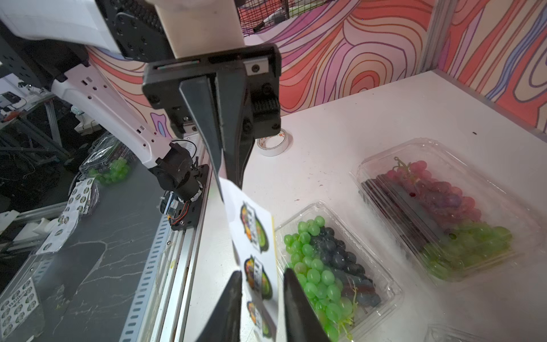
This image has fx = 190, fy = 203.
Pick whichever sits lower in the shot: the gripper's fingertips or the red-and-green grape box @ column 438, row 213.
the gripper's fingertips
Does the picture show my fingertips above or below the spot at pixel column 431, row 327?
above
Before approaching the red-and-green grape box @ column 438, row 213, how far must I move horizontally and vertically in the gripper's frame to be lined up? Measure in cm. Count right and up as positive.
[26.0, -9.4]
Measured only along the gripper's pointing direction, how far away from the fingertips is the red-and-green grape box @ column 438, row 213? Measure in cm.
17.0
